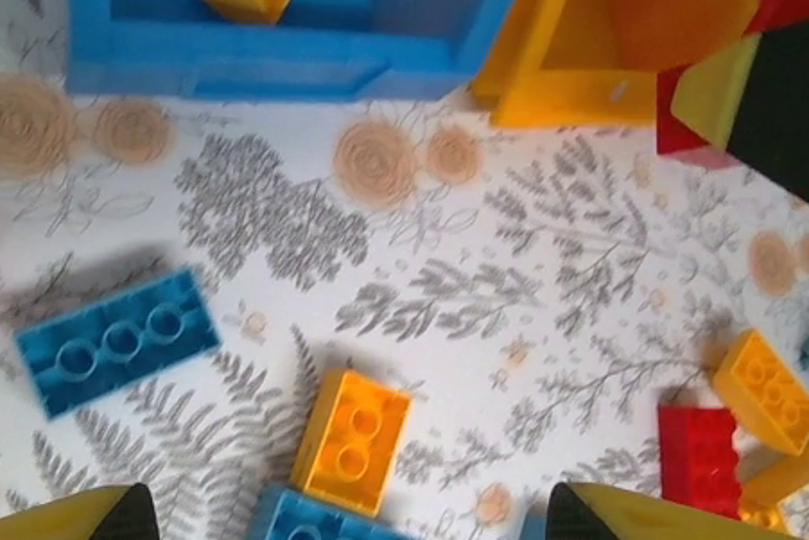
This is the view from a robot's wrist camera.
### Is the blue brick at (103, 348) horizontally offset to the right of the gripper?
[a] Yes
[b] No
b

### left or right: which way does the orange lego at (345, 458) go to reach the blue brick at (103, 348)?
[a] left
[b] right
a

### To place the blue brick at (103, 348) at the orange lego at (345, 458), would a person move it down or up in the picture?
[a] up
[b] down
b

